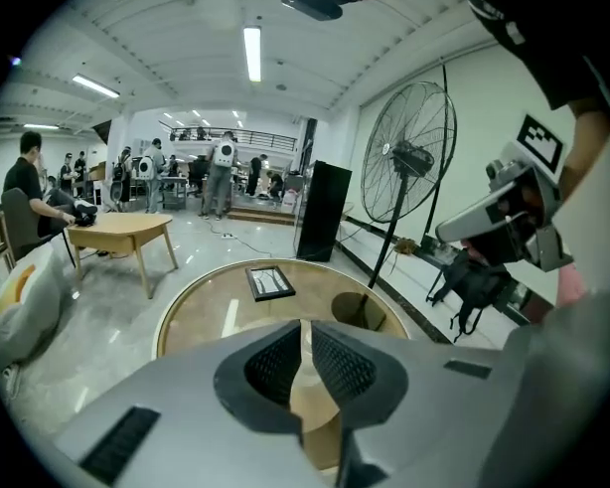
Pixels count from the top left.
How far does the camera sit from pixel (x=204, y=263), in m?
1.27

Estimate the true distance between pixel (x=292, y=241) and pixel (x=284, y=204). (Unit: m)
1.55

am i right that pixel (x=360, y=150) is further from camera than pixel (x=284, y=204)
No

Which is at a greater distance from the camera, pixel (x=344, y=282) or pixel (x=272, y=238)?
pixel (x=272, y=238)

